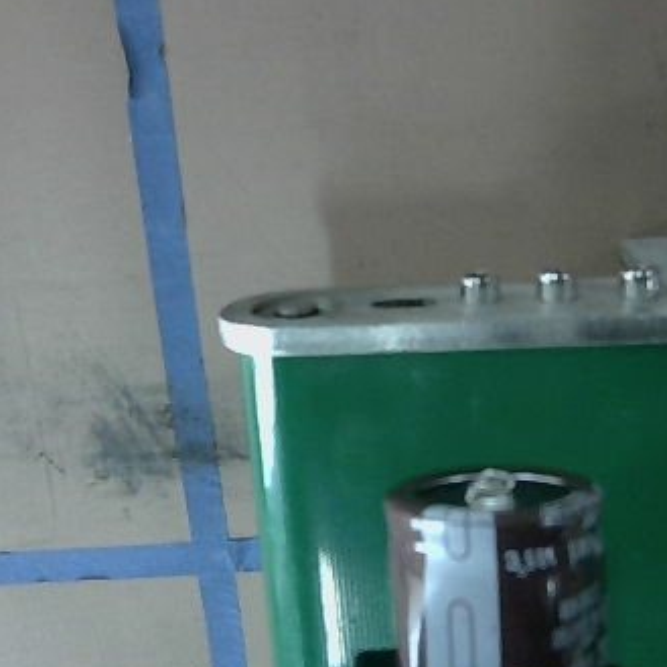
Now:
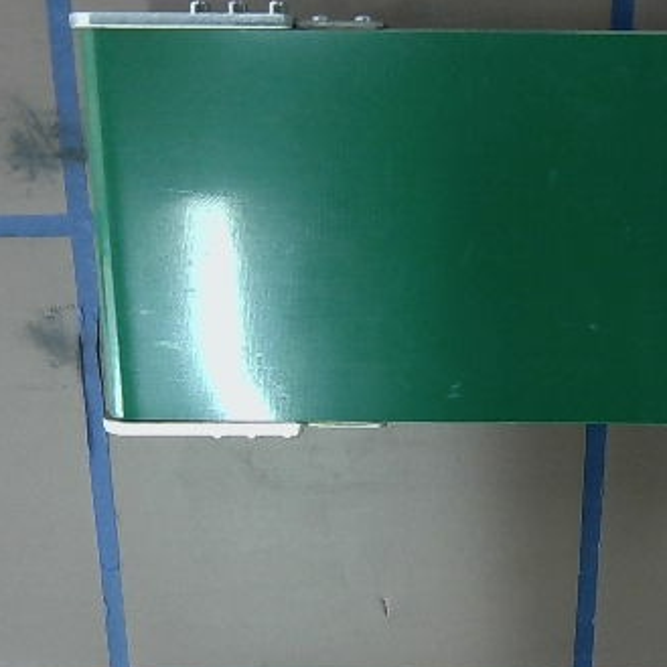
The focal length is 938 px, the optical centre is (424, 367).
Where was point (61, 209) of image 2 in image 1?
[182, 536]
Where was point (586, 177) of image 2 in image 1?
out of view
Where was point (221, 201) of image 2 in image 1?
hidden
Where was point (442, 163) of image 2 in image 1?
out of view
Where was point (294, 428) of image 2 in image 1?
out of view
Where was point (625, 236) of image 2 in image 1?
out of view
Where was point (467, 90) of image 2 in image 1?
out of view
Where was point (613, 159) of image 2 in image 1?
out of view
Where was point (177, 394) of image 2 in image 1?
out of view
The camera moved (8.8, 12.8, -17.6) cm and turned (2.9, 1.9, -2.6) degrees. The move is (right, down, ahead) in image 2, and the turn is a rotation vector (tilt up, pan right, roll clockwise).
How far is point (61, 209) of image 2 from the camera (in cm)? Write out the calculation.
In image 1: (182, 536)
Lens distortion: small
Without the rotation = (182, 536) rotated by (-2.9, -1.9, 2.6) degrees = (137, 575)
Parallax in y = 575 - 209 = 366 px
Pixels from centre = 575 - 367 = 208 px
Depth = (focal length · move down - pixels from centre · move ahead) / parallax = (938 · 12.8 - 208 · (-17.6)) / 366 = (12006.4 - (-3660.8)) / 366 = 15667.2 / 366 = 42.8 cm
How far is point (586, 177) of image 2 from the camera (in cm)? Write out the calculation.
In image 1: out of view, so can't triangulate
Estimated depth ≈ 35.5 cm
